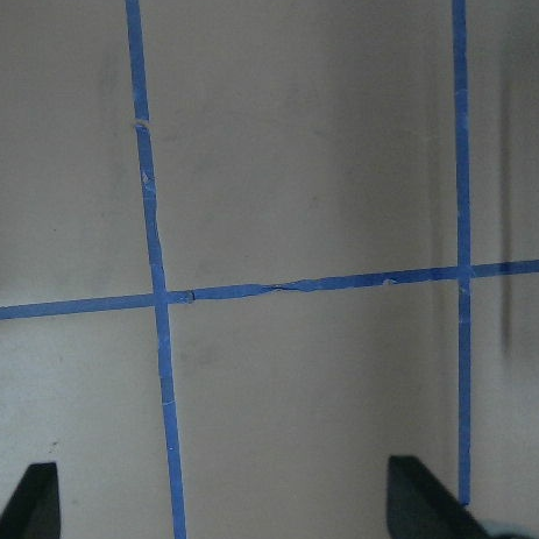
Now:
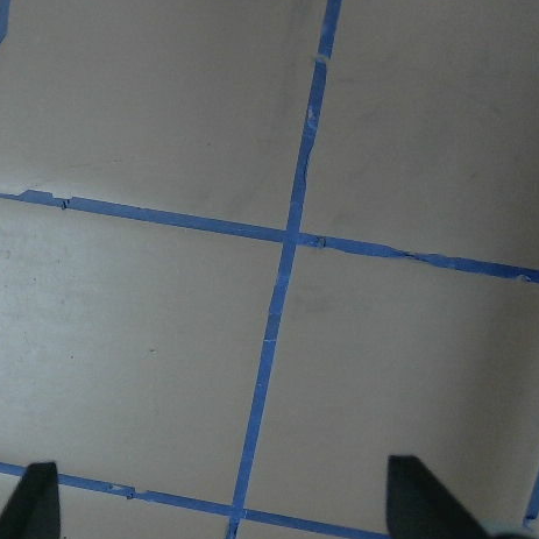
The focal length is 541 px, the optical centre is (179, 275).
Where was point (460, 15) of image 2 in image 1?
[260, 53]
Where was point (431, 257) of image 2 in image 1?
[298, 284]
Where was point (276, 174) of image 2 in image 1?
[128, 241]
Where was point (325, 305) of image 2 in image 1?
[211, 355]
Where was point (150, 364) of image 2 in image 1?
[57, 458]
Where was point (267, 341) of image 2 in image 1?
[165, 404]
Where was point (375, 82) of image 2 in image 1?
[198, 133]
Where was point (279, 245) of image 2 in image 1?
[151, 308]
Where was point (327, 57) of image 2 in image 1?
[146, 121]
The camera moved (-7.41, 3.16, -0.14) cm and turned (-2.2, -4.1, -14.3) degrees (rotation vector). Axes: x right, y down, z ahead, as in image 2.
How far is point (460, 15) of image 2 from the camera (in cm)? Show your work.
In image 1: (260, 53)
Lens distortion: small
Without the rotation = (260, 53) rotated by (2.2, 4.1, 14.3) degrees = (358, 57)
Shift in x = 358 - 460 = -102 px
Pixels from centre = 358 - 179 = 179 px
Depth = (focal length * move right - pixels from centre * move ahead) / shift = (541 * (-7.41) - 179 * (-0.14)) / (-102) = (-4008.81 - (-25.06)) / (-102) = -3983.75 / (-102) = 39.1 cm
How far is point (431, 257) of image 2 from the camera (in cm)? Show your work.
In image 1: (298, 284)
Lens distortion: small
Without the rotation = (298, 284) rotated by (2.2, 4.1, 14.3) degrees = (335, 298)
Shift in x = 335 - 431 = -96 px
Pixels from centre = 335 - 179 = 156 px
Depth = (focal length * move right - pixels from centre * move ahead) / shift = (541 * (-7.41) - 156 * (-0.14)) / (-96) = (-4008.81 - (-21.84)) / (-96) = -3986.97 / (-96) = 41.5 cm
